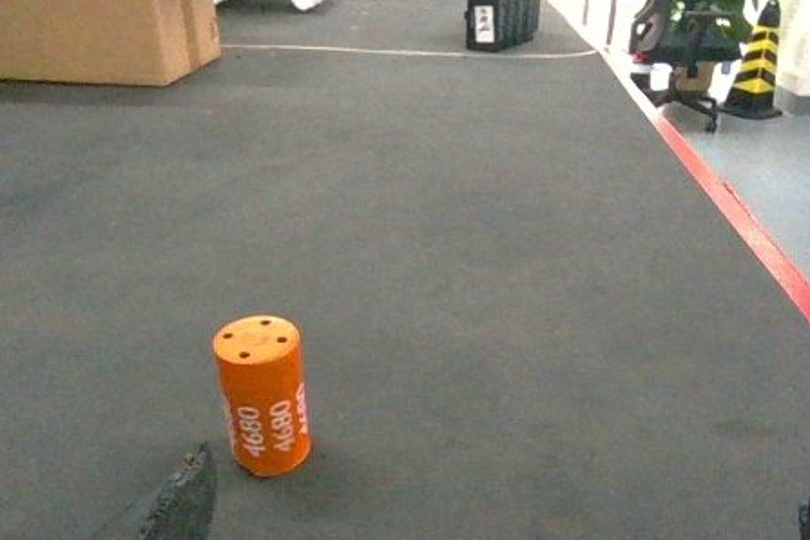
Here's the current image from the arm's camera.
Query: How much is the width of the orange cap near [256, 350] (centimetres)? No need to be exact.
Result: Around 4 cm.
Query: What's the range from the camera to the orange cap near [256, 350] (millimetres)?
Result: Around 378 mm.
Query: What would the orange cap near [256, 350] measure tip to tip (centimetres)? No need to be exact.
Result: Around 9 cm.
